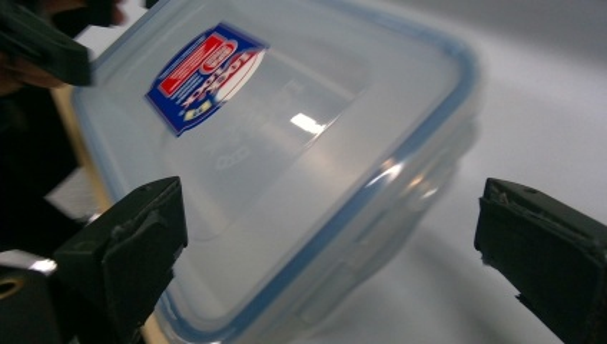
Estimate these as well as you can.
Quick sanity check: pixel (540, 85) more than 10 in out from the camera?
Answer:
no
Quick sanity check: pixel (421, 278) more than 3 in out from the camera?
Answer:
yes
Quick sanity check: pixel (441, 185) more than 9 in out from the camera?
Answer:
no
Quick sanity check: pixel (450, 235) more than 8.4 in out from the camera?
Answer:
no
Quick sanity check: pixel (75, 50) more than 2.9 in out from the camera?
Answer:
yes
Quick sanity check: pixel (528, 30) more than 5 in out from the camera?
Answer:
yes
